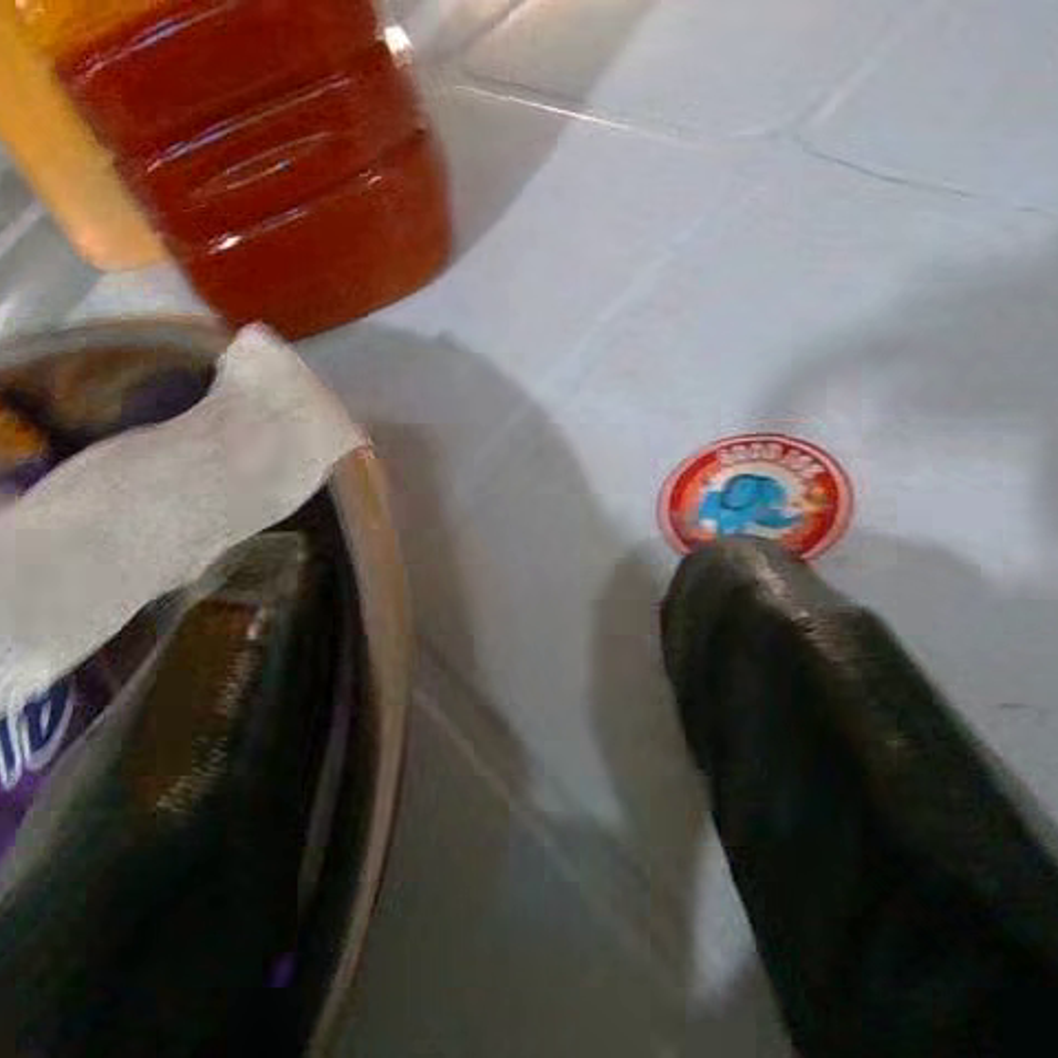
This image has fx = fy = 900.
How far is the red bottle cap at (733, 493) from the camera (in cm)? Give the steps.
Actual size ≈ 2.4 cm
Edge pixels: (662, 490), (852, 500)
Size in the image = √((852 − 662)² + (500 − 490)²) = 190 px
Depth = focal length × actual size / size in the image = 900 × 2.4 / 190 = 11.4 cm
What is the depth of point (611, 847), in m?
0.091
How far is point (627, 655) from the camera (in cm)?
10.7
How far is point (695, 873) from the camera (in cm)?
8.6
